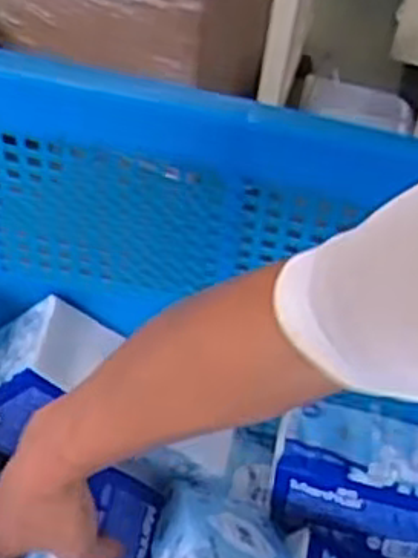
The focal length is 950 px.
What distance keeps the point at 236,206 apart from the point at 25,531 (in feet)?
0.812

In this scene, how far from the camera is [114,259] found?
64.6cm

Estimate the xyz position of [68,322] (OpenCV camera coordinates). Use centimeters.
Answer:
(-10.2, 3.1, 68.4)

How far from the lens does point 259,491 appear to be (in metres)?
0.773

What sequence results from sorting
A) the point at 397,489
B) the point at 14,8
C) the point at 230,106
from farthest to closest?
the point at 14,8
the point at 397,489
the point at 230,106

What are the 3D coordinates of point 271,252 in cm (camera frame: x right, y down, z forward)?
(3.9, -1.7, 59.8)

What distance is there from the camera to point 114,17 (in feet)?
5.900

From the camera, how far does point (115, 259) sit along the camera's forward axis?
646 mm

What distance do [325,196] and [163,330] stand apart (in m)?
0.136

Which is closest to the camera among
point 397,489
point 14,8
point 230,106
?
point 230,106

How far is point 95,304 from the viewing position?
0.693m

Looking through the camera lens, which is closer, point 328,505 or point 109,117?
point 109,117

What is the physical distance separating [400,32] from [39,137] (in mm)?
1766

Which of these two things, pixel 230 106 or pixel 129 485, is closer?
pixel 230 106

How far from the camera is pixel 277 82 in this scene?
2135 millimetres

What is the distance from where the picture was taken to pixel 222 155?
20.94 inches

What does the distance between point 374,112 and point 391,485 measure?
1.808 m

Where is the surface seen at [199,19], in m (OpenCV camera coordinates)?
(-0.017, -0.478, 1.761)

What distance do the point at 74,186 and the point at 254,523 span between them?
0.975 ft

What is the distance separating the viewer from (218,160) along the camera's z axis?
536 millimetres

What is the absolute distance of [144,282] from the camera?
660 millimetres

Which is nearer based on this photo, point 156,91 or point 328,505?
point 156,91

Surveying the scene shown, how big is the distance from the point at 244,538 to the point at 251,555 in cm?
2.2
